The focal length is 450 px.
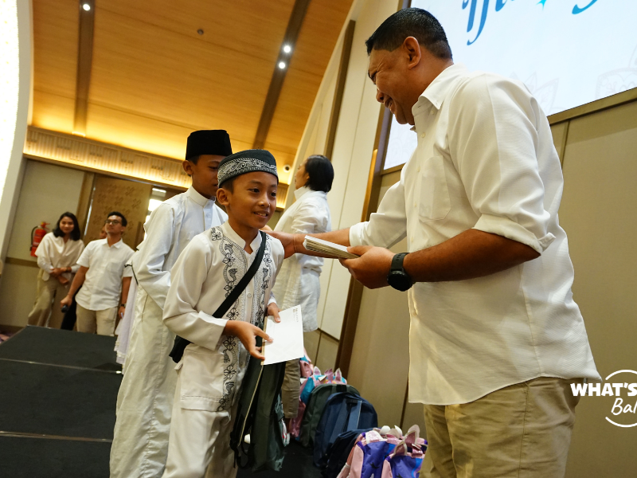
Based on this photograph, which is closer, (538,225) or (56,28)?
(538,225)

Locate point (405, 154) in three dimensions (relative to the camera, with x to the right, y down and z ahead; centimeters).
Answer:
(67, -65, 343)

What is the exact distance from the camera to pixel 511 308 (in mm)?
803

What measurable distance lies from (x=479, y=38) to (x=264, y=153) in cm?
175

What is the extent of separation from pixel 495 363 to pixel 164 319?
1059 millimetres

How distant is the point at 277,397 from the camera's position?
58.0 inches

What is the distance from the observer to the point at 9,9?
235 inches

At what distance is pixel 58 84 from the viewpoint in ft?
23.0

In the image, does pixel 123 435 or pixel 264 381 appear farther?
pixel 123 435

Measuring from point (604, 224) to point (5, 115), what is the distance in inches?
311

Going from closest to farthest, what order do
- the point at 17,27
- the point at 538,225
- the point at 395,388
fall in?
the point at 538,225 → the point at 395,388 → the point at 17,27

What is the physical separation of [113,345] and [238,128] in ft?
13.8

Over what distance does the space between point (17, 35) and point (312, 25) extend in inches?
161

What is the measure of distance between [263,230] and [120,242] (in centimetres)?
427

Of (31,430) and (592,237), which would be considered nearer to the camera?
(592,237)

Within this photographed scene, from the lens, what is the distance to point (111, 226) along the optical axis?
202 inches

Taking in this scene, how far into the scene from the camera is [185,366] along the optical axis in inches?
57.7

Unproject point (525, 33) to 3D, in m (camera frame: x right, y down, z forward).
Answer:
(1.03, -1.03, 2.22)

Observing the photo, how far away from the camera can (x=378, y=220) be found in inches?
53.6

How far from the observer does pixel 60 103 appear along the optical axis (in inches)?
286

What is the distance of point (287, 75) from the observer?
6943 mm

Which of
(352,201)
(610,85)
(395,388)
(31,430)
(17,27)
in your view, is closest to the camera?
(610,85)

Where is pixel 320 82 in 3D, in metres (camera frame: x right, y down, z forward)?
(0.03, -2.45, 6.99)
